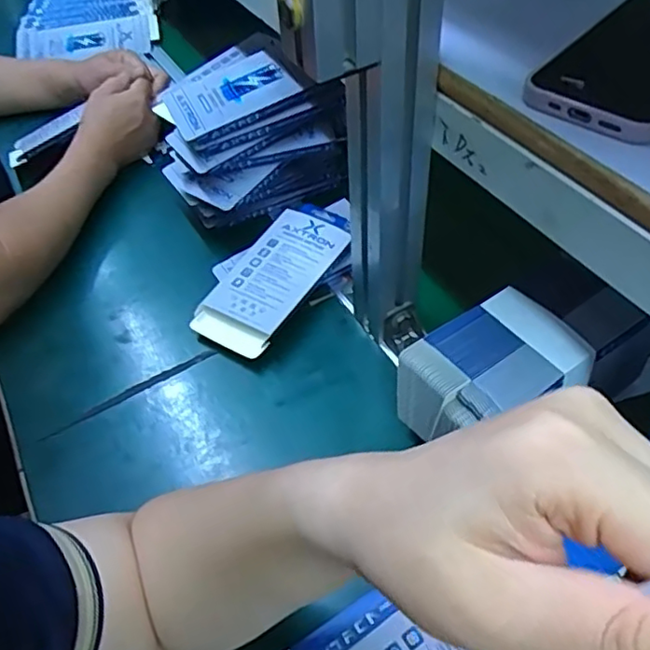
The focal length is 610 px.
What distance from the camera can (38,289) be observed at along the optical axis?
580mm

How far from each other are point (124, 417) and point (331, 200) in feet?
0.954

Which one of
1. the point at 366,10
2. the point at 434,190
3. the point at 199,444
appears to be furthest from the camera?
the point at 199,444

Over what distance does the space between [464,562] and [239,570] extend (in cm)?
13.9

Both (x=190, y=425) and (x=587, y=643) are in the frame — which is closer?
(x=587, y=643)

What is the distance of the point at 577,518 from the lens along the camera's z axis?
140 mm

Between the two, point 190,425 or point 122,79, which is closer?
point 190,425

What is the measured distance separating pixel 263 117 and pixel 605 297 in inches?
13.01

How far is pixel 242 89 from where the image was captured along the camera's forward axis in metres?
0.559

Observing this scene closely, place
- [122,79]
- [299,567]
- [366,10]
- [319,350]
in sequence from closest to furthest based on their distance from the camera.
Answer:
[299,567] → [366,10] → [319,350] → [122,79]

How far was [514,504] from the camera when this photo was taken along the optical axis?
0.474 feet

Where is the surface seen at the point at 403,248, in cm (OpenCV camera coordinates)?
(6.0, -5.8, 46.6)

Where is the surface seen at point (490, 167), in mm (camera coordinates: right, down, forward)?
(97, -92, 357)

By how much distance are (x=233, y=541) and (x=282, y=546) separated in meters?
0.029

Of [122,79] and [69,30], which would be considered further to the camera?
[69,30]

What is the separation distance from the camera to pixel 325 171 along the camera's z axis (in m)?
0.613

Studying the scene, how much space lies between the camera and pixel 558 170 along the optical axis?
12.18 inches

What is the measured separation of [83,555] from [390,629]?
175 mm

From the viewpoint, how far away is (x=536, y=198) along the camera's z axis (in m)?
0.331

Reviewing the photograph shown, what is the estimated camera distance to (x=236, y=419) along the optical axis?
487 mm

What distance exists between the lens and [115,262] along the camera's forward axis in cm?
61.7

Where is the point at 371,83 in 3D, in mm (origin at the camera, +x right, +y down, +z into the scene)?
(26, -135, 341)
